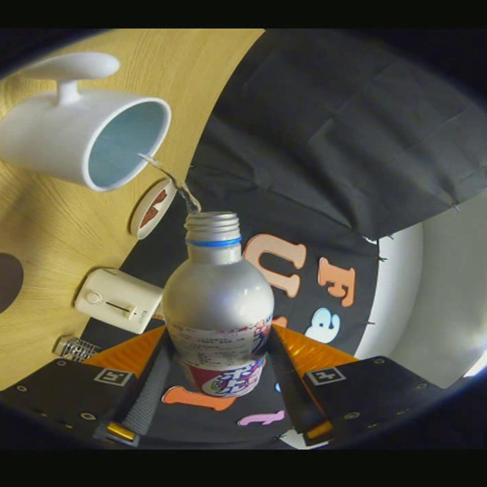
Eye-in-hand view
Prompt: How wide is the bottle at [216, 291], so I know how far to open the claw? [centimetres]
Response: 5.9 cm.

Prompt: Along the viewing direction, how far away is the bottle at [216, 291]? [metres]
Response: 0.104 m.

